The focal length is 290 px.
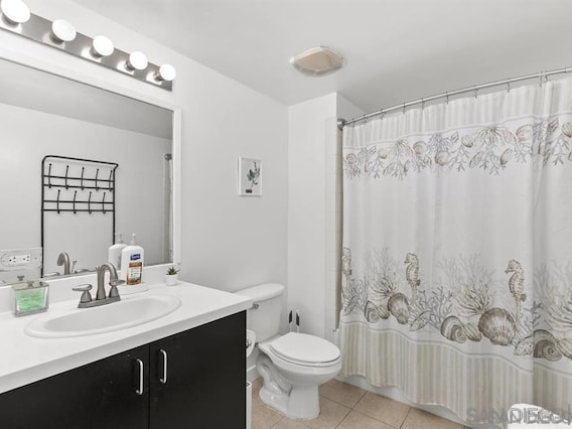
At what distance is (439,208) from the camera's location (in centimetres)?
177

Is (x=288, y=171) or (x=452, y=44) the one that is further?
(x=288, y=171)

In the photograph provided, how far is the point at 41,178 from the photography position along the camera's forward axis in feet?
4.30

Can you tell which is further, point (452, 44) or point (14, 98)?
point (452, 44)

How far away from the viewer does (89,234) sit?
146cm

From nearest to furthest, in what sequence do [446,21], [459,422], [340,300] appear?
[446,21] < [459,422] < [340,300]

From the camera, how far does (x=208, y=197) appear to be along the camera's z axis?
6.45ft

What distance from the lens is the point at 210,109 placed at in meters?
1.98

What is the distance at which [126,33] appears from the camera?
1577mm

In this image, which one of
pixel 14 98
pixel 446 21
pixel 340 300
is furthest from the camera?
pixel 340 300

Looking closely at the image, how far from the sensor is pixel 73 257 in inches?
55.2

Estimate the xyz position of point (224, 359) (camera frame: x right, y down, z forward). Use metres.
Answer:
(-0.27, 0.63, 1.28)

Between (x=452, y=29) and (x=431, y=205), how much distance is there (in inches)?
38.0

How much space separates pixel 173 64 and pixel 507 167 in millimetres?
1990

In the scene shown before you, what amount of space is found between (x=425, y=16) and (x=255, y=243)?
1.75 m

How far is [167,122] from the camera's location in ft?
5.70

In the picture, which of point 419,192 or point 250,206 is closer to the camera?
point 419,192

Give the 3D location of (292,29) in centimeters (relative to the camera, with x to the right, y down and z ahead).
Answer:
(4, -100, 157)

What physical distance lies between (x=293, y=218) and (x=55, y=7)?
1.89 meters

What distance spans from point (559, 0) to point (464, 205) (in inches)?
40.0

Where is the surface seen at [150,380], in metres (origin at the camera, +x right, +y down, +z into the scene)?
(-0.48, 0.59, 1.06)

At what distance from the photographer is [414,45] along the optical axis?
1680 millimetres

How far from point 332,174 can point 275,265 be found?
0.89 m
